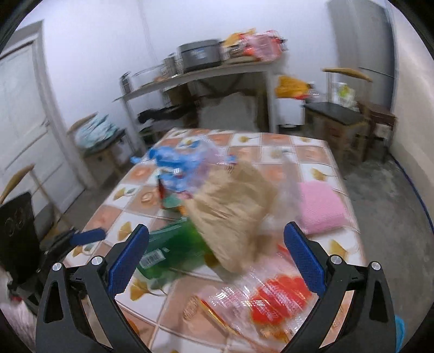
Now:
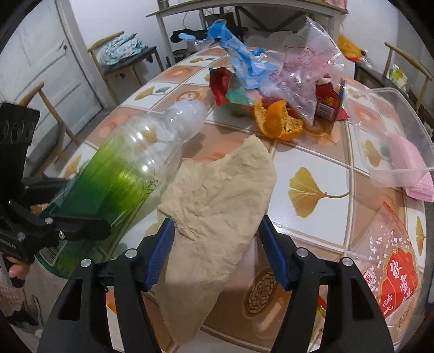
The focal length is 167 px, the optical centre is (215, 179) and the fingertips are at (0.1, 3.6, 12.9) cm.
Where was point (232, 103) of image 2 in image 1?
[166, 207]
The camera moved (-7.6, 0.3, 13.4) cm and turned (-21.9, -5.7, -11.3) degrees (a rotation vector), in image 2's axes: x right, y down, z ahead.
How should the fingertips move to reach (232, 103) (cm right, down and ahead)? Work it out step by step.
Match in image 1: (166, 207)
Lens distortion: too large to triangulate
Depth by eye ~ 16.6 cm
Right of the camera ~ 1.9 cm
Down from the camera ~ -8.2 cm
Offset = (right, down, depth) - fingertips = (1.9, -8.2, 16.6) - (0.1, 3.6, 12.9) = (1.8, -11.8, 3.7) cm
Between the fingers? no
